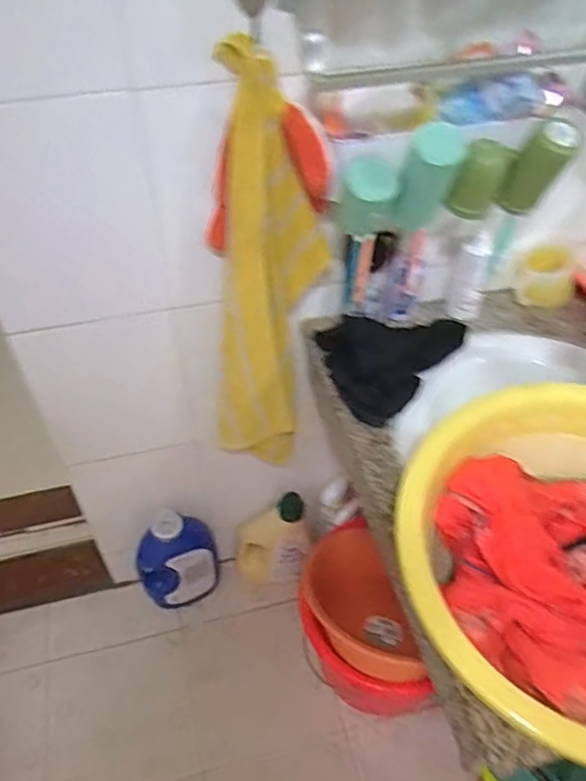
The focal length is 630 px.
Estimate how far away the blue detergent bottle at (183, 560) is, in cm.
141.4
